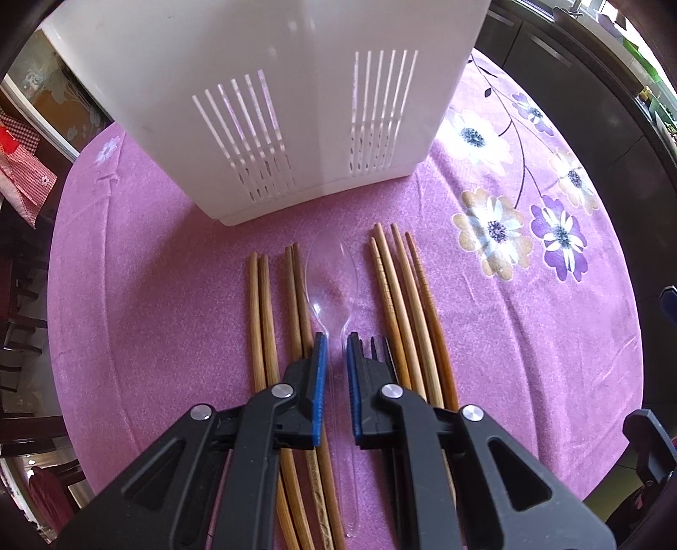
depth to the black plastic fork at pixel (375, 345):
133mm
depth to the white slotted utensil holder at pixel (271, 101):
73mm
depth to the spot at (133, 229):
156mm
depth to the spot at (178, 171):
88mm
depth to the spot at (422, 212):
151mm
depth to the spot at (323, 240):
148mm
